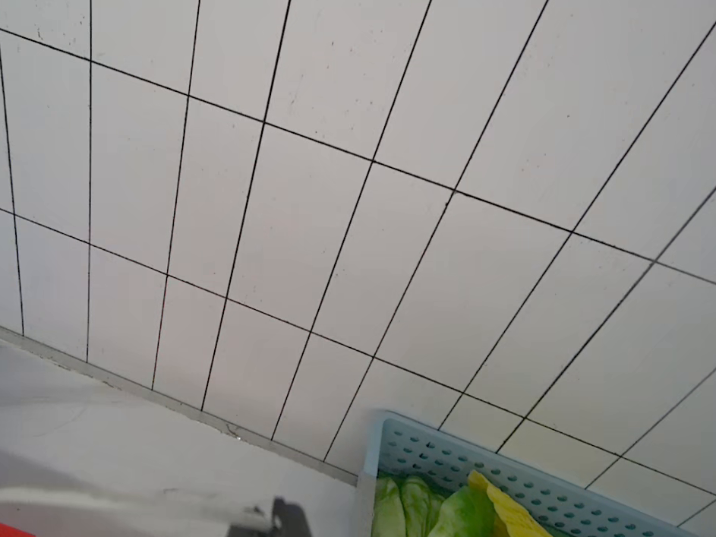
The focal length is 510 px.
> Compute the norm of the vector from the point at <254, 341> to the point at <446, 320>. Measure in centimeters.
16.9 cm
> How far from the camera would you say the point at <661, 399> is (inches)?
16.4 in
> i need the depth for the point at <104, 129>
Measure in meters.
0.364 m
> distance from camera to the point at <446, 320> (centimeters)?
41.0 cm
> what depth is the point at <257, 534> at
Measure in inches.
3.3 in
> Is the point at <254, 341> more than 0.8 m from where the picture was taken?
nope
